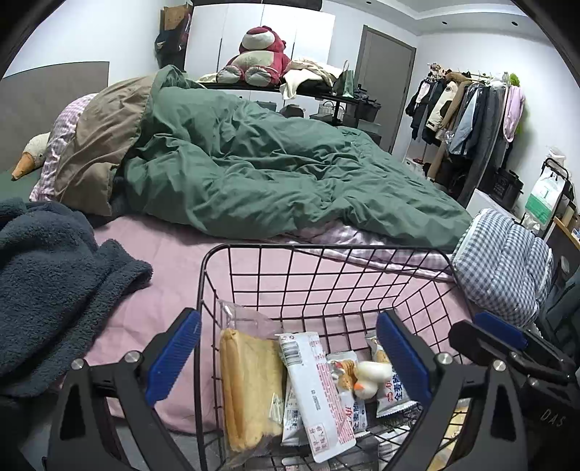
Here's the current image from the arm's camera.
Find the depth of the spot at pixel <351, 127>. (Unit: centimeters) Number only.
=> 142.4
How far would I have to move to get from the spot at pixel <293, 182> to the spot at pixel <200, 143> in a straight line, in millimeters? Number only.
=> 308
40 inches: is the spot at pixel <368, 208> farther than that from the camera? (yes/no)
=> no
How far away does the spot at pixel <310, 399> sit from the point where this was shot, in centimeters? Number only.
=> 17.7
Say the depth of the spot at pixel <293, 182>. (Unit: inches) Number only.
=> 20.3
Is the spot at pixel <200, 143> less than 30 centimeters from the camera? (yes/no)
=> no
